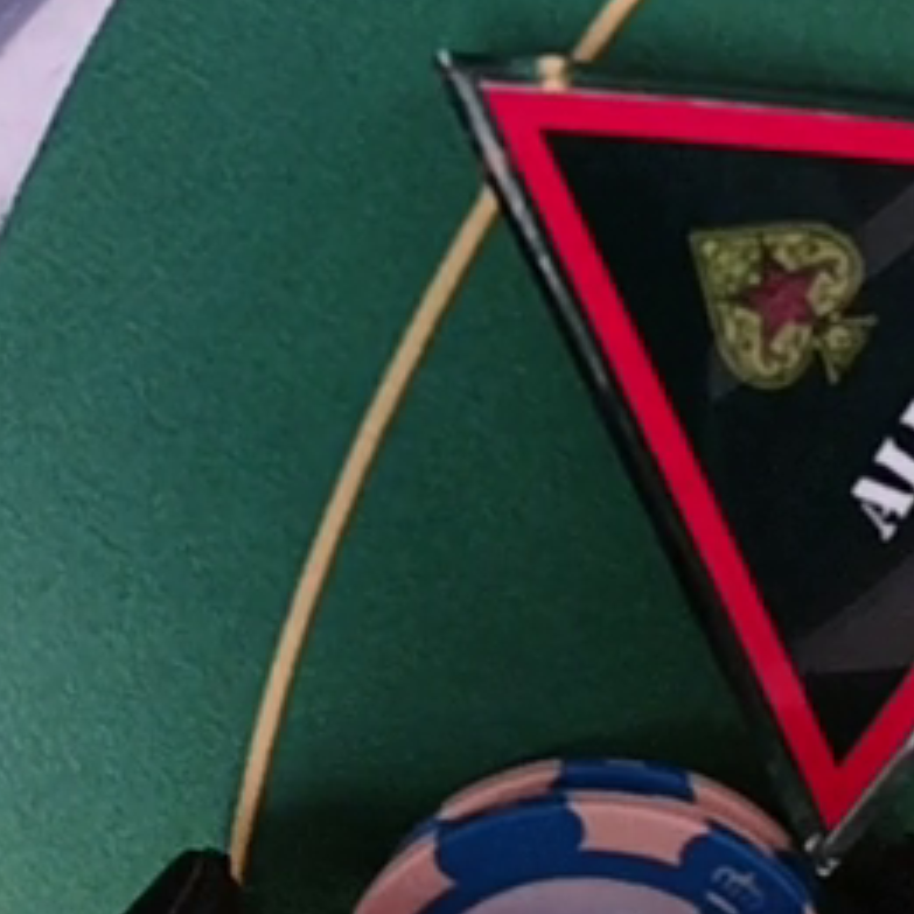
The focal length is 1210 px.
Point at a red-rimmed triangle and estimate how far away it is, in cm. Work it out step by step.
Position in the image: (880, 337)
Endpoints: (787, 766), (867, 109)
Size in the image = √((867 − 787)² + (766 − 109)²) = 662 px
Actual size ≈ 4.9 cm
Distance = focal length × actual size / size in the image = 1210 × 4.9 / 662 = 9.0 cm
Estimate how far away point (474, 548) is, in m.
0.10
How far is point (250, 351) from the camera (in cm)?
9.6
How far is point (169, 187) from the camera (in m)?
0.10
